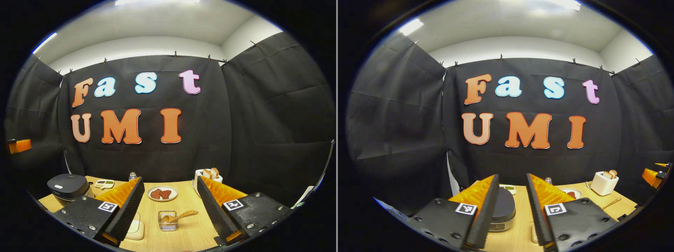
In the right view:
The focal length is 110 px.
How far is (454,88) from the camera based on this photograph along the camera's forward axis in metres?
1.05

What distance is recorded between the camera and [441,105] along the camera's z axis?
40.75 inches

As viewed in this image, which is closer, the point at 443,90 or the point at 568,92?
the point at 568,92

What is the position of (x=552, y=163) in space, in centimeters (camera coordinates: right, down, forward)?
(38.7, 35.0, 82.0)

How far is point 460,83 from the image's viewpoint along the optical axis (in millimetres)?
1022

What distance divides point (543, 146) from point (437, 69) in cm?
136.6

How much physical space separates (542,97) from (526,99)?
0.14 meters

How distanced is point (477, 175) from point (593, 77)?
1629 mm

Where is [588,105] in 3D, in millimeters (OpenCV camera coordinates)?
(734, -214, 784)

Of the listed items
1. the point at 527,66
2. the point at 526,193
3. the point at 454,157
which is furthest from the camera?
the point at 454,157

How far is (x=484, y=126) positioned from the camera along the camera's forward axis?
939 millimetres

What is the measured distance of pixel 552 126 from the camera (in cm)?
83.4

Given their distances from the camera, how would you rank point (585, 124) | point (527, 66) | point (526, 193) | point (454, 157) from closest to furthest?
1. point (526, 193)
2. point (585, 124)
3. point (527, 66)
4. point (454, 157)

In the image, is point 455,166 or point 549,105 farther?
point 455,166

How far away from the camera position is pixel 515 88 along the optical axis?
918mm

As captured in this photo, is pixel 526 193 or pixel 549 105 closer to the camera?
pixel 526 193

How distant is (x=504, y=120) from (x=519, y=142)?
229mm

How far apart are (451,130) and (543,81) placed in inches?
39.71

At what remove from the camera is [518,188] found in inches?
30.31

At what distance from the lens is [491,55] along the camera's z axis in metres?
1.00

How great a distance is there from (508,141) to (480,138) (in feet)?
0.82

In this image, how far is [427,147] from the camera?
765 mm

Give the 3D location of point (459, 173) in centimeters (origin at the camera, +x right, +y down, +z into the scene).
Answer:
(-50.1, 56.8, 102.2)
